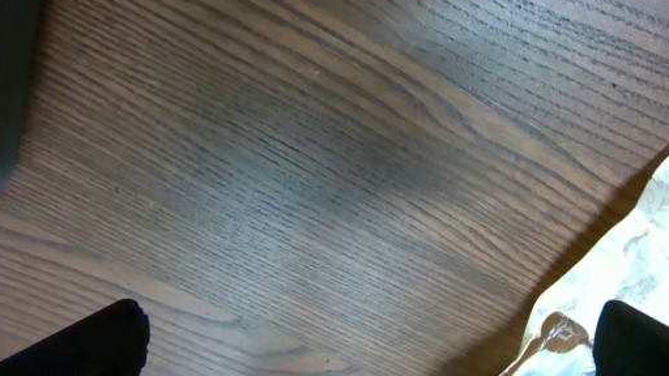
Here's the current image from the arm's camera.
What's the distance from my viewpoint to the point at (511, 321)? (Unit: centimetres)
22.1cm

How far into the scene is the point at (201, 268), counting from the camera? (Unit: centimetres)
22.6cm

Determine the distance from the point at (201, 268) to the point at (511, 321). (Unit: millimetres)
165mm

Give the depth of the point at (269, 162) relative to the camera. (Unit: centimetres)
19.7cm

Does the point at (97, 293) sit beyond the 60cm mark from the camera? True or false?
false

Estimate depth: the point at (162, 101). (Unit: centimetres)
19.0cm

